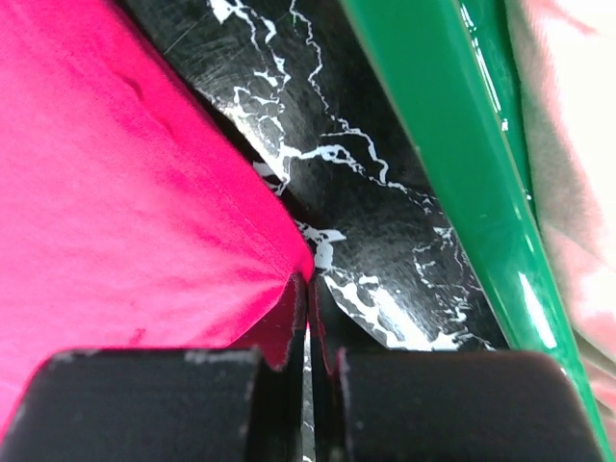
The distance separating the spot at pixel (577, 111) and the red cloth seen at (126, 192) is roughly 5.5 in.
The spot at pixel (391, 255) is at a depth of 5.7 in.
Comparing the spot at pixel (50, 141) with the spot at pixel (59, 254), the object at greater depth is the spot at pixel (59, 254).
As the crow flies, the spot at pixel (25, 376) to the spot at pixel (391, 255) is 9.0 in.
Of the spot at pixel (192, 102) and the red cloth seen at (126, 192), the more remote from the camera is the red cloth seen at (126, 192).
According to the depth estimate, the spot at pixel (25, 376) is 8.7 in from the camera.
